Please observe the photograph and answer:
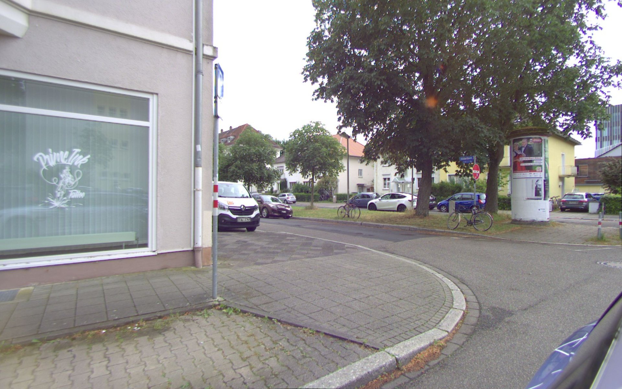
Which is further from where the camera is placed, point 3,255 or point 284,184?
point 284,184

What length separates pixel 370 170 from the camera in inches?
2112

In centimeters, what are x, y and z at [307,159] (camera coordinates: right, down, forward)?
(3, -228, 2386)

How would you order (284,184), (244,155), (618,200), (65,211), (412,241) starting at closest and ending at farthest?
(65,211)
(412,241)
(618,200)
(244,155)
(284,184)

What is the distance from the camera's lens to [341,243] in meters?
9.03

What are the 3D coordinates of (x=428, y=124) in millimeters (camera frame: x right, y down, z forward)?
(5994, -3115, 15813)

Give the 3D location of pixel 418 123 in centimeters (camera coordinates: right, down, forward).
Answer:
(631, -366, 1821)

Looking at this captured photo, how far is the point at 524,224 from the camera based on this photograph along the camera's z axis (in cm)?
1370

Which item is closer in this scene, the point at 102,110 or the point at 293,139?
the point at 102,110

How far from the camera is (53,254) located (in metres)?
5.01

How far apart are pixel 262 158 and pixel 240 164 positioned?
2277mm

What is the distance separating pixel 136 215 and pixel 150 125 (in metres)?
1.55

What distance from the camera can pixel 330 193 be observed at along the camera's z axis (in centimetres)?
5018

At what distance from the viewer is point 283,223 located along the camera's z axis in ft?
51.0

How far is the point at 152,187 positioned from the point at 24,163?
69.8 inches

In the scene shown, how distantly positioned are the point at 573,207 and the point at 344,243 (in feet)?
81.8

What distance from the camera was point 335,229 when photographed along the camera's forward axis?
12765 millimetres

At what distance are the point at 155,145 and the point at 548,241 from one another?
11.4m

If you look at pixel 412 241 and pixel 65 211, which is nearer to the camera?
pixel 65 211

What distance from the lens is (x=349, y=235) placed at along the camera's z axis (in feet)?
36.3

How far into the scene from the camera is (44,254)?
507 cm

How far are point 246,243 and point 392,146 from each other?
1065 cm

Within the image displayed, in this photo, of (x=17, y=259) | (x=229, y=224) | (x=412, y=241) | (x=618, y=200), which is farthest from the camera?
(x=618, y=200)
